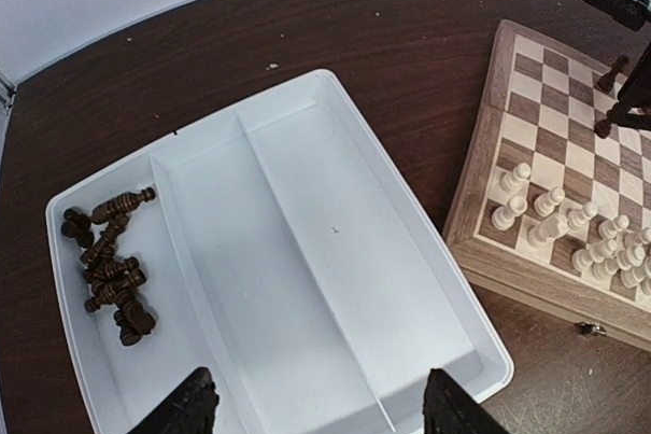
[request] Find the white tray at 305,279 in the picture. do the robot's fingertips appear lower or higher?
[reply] In the picture, the robot's fingertips appear lower than the white tray at 305,279.
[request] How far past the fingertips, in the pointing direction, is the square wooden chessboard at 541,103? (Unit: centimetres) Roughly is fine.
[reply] Around 23 centimetres forward.
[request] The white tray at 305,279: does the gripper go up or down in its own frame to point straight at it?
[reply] Go down.
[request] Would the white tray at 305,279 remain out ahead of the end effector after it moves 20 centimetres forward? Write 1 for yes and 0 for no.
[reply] 0
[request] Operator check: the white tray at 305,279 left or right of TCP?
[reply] That's left.
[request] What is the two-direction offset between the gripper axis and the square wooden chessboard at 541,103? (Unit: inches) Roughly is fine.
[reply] It's 8 inches right and 2 inches up.
